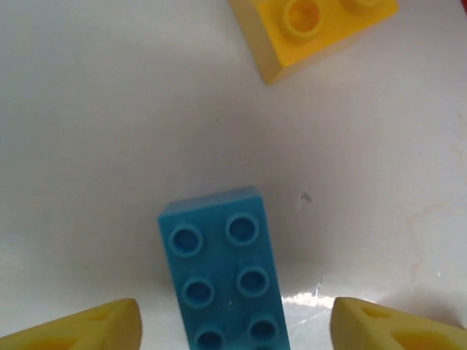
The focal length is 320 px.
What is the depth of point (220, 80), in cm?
10.5
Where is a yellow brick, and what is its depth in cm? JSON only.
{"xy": [284, 32], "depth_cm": 7.6}
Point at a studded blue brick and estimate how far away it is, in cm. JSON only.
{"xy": [215, 236], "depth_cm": 9.1}
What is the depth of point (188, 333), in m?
0.096
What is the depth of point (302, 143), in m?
0.109
